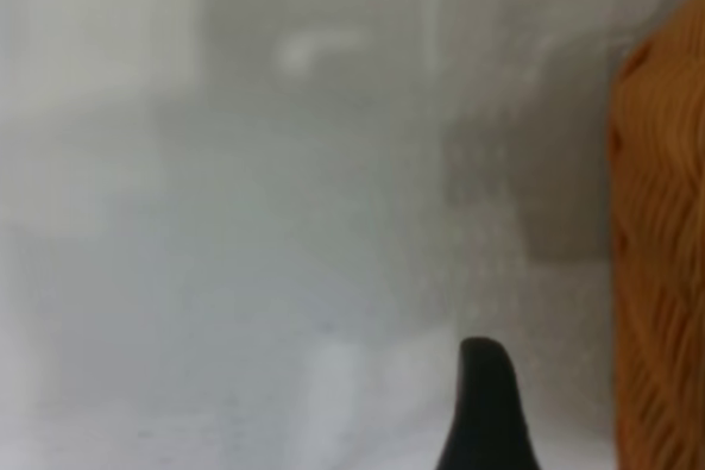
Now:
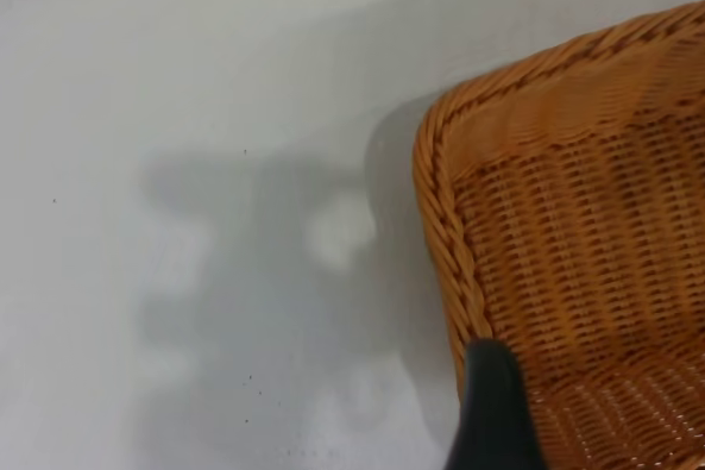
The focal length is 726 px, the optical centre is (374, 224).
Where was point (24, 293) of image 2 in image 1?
out of view
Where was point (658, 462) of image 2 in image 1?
out of view
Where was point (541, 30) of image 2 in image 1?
out of view
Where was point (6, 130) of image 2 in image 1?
out of view
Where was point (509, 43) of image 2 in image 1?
out of view
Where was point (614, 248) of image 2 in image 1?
out of view
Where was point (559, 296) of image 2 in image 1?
out of view
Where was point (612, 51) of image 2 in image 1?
out of view
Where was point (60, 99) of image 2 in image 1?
out of view
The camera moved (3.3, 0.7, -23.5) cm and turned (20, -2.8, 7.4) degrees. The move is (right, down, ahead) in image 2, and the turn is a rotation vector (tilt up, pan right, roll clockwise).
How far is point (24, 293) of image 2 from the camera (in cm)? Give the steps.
Same point in image 1: out of view, so can't triangulate
Estimated depth: about 32.6 cm
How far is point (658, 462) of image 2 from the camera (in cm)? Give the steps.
Same point in image 1: out of view, so can't triangulate
Estimated depth: about 30.6 cm
